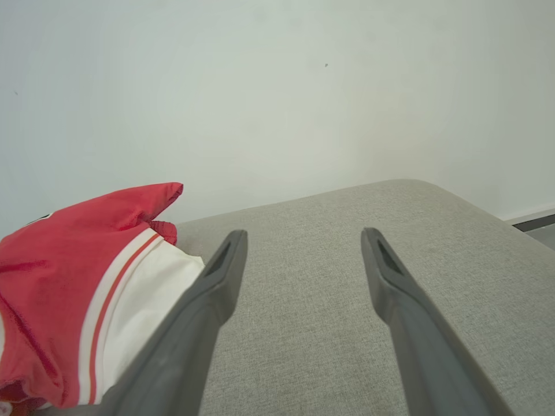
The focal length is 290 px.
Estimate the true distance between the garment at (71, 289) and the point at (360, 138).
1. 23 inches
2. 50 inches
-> 1.
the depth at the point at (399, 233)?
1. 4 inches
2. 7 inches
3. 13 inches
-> 3.
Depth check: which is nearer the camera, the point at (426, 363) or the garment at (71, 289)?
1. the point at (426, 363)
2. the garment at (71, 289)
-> 1.
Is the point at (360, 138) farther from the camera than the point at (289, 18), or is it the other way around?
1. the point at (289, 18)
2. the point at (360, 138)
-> 2.
